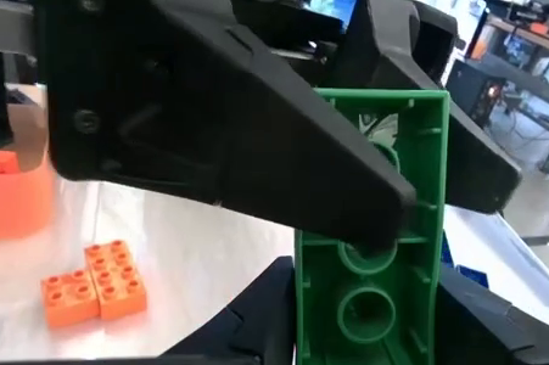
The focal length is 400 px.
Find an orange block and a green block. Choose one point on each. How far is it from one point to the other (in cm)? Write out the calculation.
Orange block: pixel (71, 304), depth ≈ 27.3 cm
Green block: pixel (367, 293), depth ≈ 9.6 cm
Offset in the image plane ≈ 19.3 cm
Depth offset = 27.3 - 9.6 = 17.7 cm
Distance = √(offset in the image plane² + depth offset²) = √(19.3² + 17.7²) = 26.2 cm
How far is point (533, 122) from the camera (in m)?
3.220
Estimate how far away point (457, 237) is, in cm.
45.2
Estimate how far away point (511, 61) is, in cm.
350.6
